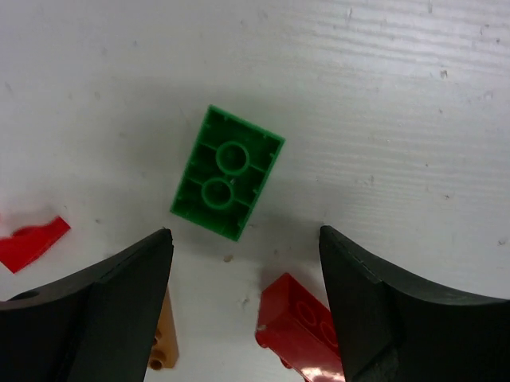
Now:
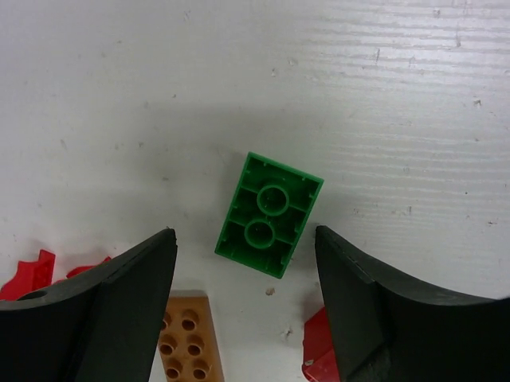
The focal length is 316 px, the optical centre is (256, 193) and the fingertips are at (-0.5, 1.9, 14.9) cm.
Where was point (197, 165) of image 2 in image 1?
[156, 120]
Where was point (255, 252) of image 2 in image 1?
[212, 213]
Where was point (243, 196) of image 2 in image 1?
[201, 153]
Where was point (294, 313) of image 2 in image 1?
[251, 282]
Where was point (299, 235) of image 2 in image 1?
[257, 196]
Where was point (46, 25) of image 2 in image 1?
out of view
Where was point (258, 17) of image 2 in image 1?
out of view
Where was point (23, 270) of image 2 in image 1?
out of view
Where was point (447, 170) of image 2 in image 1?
[410, 141]
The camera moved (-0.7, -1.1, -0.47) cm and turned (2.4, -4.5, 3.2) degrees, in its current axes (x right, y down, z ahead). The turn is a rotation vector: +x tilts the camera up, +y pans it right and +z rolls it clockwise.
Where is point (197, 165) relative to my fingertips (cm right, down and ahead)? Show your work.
Match in image 1: (156, 120)
Lens distortion: small
With the camera's turn undone = (156, 120) rotated by (-2.4, 4.5, -3.2) degrees = (180, 140)
Shift in y = 140 - 165 = -25 px
Pixels from centre = 140 - 193 = -53 px
Depth = (focal length × move down - pixels from centre × move ahead) / shift = (316 × (-1.1) - (-53) × (-0.47)) / (-25) = (-347.6 - 24.91) / (-25) = -372.51 / (-25) = 14.9 cm
Right of the camera = (x - centre x) × depth / focal length = (197 - 256) × 14.9 / 316 = -2.8 cm
Down from the camera = (y - centre y) × depth / focal length = (165 - 193) × 14.9 / 316 = -1.3 cm
From the fingertips = (right, down, depth) - fingertips = (-2.8, -1.3, 14.9) - (-0.5, 1.9, 14.9) = (-2.3, -3.2, 0.0) cm
Between the fingers? no
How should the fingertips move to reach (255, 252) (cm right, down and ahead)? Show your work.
Match in image 1: (212, 213)
Lens distortion: small
With the camera's turn undone = (212, 213) rotated by (-2.4, 4.5, -3.2) degrees = (238, 228)
Shift in y = 228 - 252 = -24 px
Pixels from centre = 228 - 193 = 35 px
Depth = (focal length × move down - pixels from centre × move ahead) / shift = (316 × (-1.1) - 35 × (-0.47)) / (-24) = (-347.6 - (-16.45)) / (-24) = -331.15 / (-24) = 13.8 cm
Right of the camera = (x - centre x) × depth / focal length = (255 - 256) × 13.8 / 316 = 0.0 cm
Down from the camera = (y - centre y) × depth / focal length = (252 - 193) × 13.8 / 316 = 2.6 cm
From the fingertips = (right, down, depth) - fingertips = (0.0, 2.6, 13.8) - (-0.5, 1.9, 14.9) = (0.5, 0.7, -1.1) cm
Between the fingers? yes
